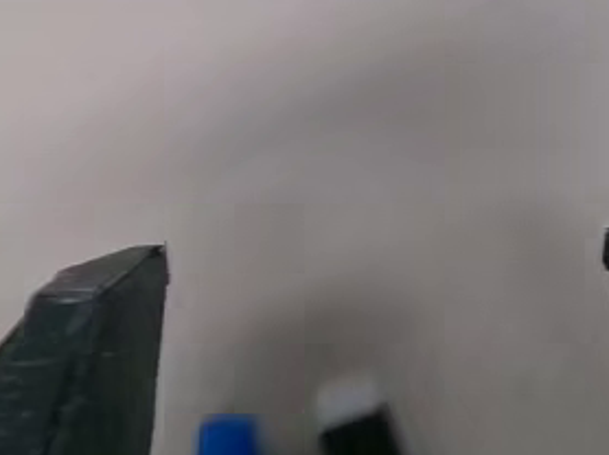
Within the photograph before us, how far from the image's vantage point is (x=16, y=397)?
0.224ft

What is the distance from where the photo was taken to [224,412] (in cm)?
13.6

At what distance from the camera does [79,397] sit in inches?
2.71

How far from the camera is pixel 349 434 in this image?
131 millimetres

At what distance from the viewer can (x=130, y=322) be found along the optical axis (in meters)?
0.085

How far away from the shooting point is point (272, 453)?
5.24 inches
